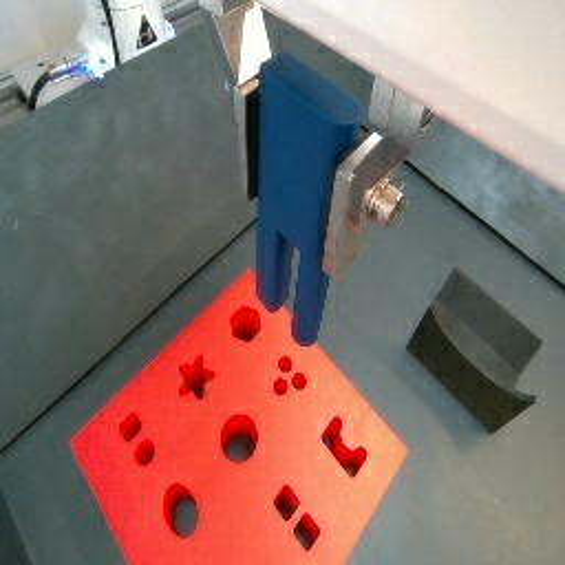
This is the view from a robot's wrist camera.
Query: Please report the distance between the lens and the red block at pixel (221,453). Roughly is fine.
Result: 32 centimetres
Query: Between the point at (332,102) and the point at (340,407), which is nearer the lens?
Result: The point at (332,102)
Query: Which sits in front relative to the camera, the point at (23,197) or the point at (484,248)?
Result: The point at (23,197)
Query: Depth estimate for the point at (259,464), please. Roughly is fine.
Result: 32 centimetres
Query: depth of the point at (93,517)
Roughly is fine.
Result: 34 centimetres
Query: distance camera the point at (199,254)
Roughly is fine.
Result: 47 centimetres
